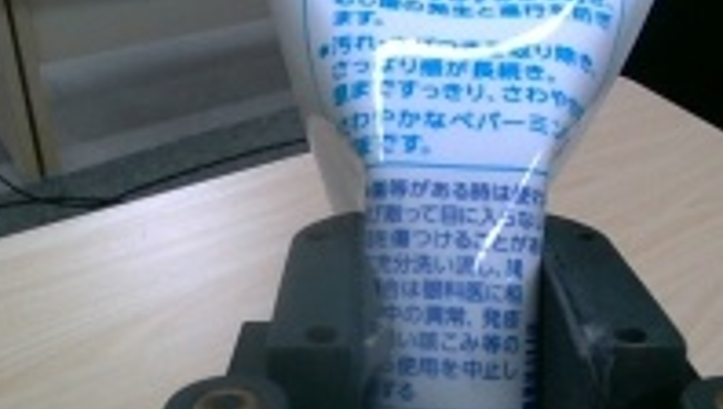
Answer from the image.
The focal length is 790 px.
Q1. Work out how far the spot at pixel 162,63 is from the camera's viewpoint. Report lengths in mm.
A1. about 1689 mm

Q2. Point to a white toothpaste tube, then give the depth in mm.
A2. 454,158, 94 mm

